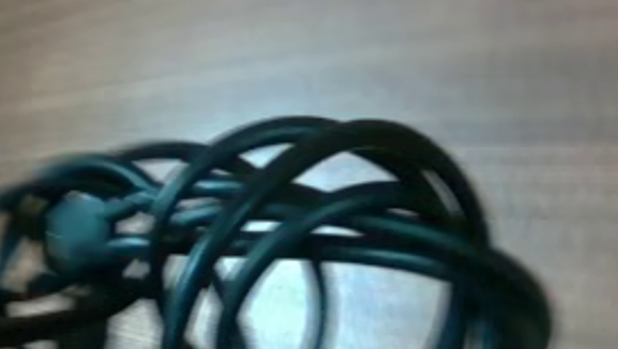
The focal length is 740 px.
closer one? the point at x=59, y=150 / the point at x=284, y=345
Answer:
the point at x=284, y=345
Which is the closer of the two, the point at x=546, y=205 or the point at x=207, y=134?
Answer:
the point at x=546, y=205
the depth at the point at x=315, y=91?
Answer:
about 488 millimeters
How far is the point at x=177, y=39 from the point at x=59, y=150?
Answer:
about 138 millimeters
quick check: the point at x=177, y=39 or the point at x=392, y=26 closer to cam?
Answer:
the point at x=392, y=26
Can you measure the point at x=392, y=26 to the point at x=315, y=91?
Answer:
about 60 millimeters
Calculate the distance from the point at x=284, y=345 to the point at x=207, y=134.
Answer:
about 162 millimeters
